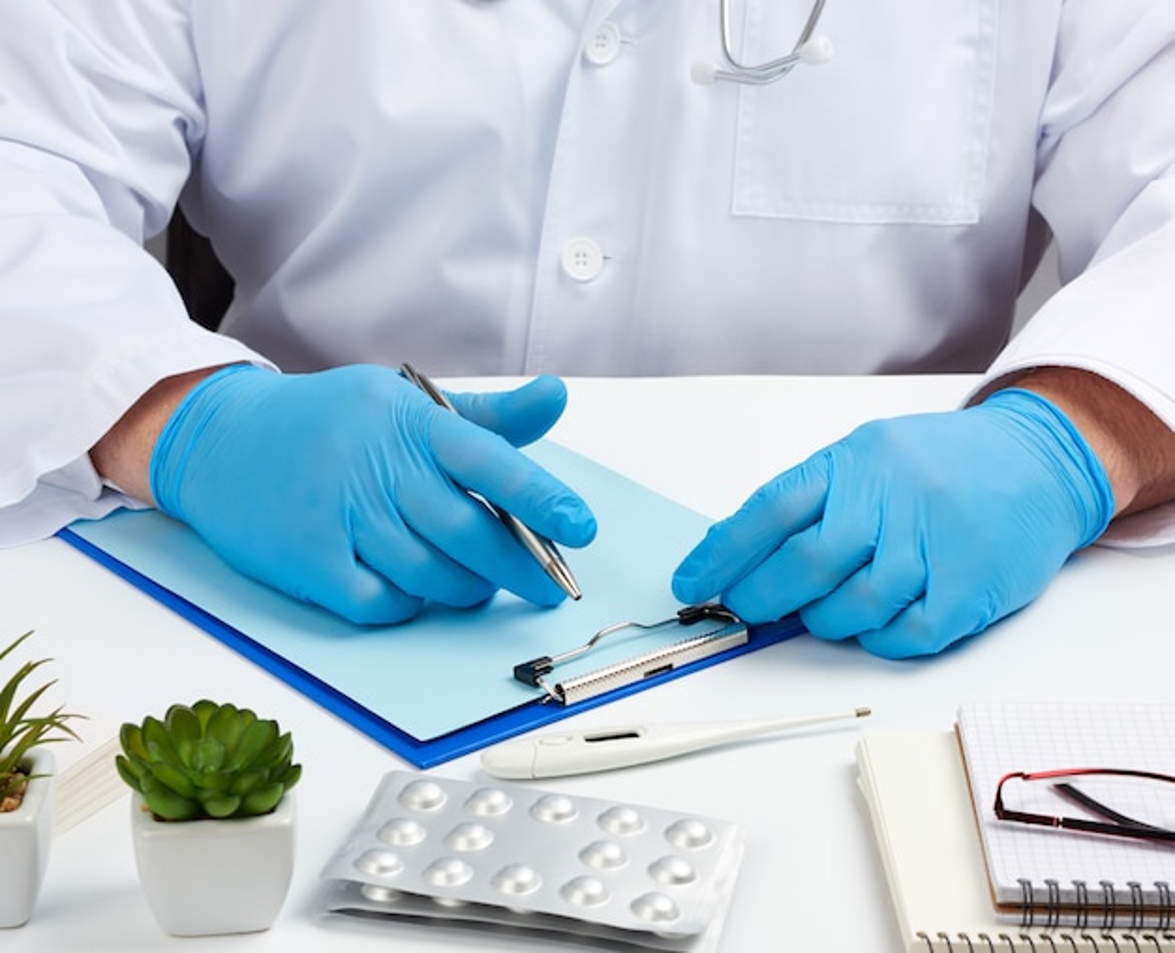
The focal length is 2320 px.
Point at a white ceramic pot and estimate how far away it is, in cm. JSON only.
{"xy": [214, 869], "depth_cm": 71.3}
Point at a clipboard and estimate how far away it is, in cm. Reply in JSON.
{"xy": [432, 650], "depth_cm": 89.5}
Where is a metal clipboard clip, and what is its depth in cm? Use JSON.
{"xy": [640, 663], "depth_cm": 87.2}
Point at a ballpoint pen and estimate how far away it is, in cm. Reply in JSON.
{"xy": [507, 518], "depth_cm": 93.6}
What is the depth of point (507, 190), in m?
1.239
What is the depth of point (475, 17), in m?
1.207
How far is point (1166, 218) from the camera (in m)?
1.156
